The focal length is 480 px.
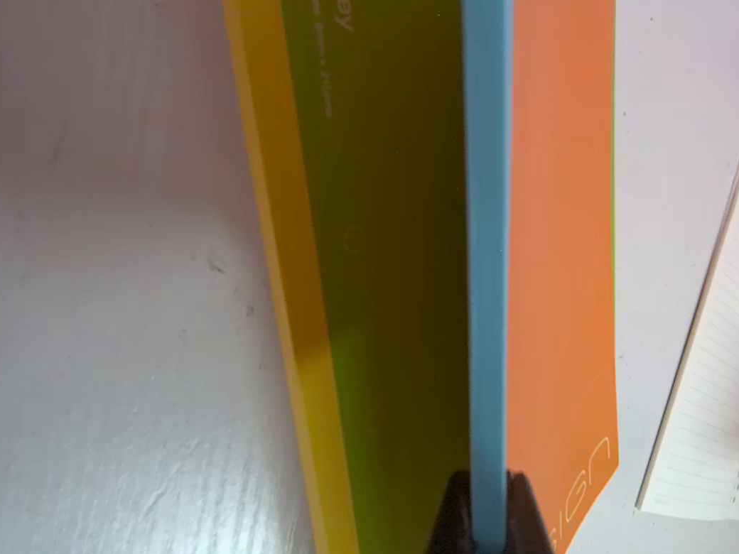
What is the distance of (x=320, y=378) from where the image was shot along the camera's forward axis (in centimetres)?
12.2

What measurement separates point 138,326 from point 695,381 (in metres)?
0.305

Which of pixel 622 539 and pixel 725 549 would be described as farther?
pixel 725 549

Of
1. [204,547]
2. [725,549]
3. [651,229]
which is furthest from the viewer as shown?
[725,549]

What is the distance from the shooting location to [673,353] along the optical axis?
0.850 ft

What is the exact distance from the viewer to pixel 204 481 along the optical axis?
143 mm

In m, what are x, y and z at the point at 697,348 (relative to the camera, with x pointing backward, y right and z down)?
(-0.269, 0.208, 0.044)

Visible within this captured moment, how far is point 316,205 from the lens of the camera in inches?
4.35

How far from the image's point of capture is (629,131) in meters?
0.202

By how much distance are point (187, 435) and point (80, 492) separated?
0.022 meters

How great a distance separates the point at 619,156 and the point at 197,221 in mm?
178

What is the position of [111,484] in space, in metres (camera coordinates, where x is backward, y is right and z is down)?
(-0.133, -0.057, 0.044)

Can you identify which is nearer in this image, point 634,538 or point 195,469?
point 195,469

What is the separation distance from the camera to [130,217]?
0.122m

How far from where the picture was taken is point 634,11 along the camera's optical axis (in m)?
0.188

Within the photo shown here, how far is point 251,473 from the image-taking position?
0.149 m

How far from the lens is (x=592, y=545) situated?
24.9cm

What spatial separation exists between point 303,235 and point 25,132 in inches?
2.20

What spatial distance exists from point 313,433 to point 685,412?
26.7 centimetres

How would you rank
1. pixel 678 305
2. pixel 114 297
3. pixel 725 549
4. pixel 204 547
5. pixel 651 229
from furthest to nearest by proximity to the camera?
pixel 725 549, pixel 678 305, pixel 651 229, pixel 204 547, pixel 114 297

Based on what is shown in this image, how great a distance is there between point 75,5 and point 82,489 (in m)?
0.099

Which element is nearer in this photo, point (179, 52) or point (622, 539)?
point (179, 52)

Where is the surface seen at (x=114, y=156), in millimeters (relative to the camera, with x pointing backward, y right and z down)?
(-118, -54, -25)
